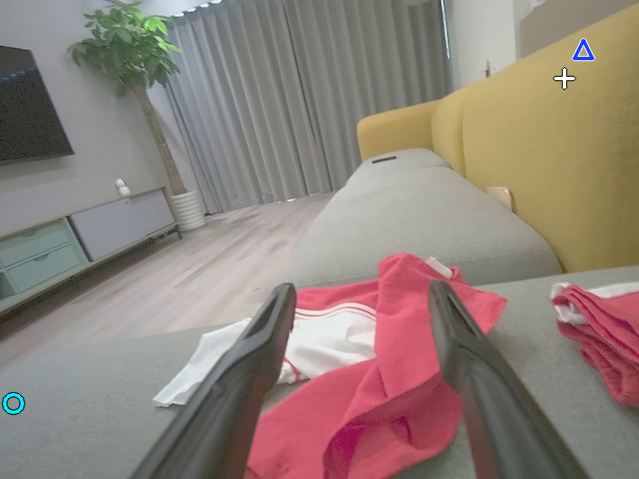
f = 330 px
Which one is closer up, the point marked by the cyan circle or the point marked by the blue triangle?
The point marked by the cyan circle.

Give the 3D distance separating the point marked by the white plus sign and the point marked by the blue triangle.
Roughly 5 cm.

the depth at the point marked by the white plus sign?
Roughly 51 cm.

